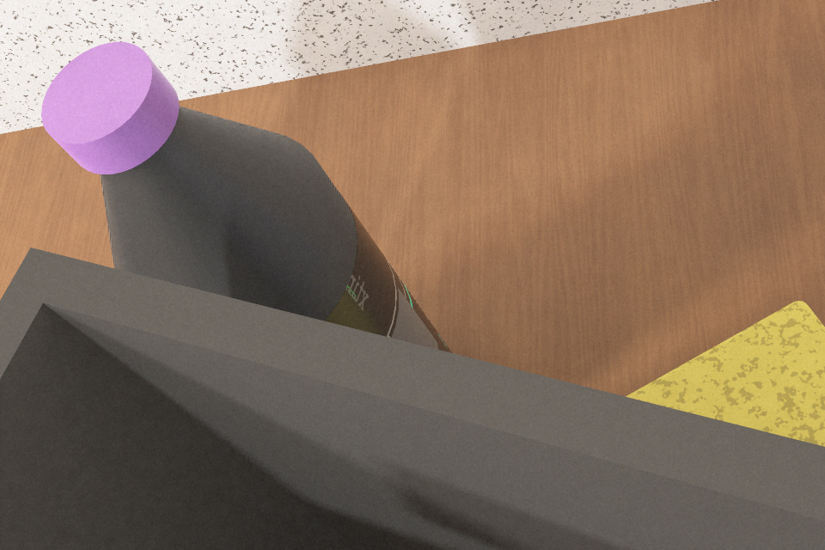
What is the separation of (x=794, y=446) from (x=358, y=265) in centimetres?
18.3

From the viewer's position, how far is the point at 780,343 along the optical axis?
386 millimetres

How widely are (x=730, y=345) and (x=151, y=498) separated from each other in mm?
208

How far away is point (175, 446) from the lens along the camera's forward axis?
279 mm

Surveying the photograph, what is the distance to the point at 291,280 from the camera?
12.14 inches

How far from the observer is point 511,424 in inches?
7.30

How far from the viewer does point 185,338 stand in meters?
0.216

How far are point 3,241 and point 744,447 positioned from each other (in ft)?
1.538

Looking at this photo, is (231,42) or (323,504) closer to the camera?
(323,504)

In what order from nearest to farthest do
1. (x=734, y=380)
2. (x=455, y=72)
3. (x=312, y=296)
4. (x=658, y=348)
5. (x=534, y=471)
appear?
1. (x=534, y=471)
2. (x=312, y=296)
3. (x=734, y=380)
4. (x=658, y=348)
5. (x=455, y=72)

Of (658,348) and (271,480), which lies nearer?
(271,480)

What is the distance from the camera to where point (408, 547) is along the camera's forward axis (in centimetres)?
33.2

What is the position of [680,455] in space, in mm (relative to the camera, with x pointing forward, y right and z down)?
(174, 40, 27)

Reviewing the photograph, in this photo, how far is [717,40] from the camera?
0.484 m

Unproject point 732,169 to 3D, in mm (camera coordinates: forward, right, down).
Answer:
(452, 125, -41)

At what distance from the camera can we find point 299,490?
12.44 inches

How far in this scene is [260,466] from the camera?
305 millimetres

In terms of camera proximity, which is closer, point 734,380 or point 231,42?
point 734,380

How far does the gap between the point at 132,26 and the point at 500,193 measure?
188 mm

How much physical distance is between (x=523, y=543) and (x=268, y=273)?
0.098m

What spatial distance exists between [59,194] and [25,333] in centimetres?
35.7

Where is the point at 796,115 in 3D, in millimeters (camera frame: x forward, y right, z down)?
(454, 151, -63)

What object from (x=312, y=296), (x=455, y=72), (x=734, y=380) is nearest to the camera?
(x=312, y=296)
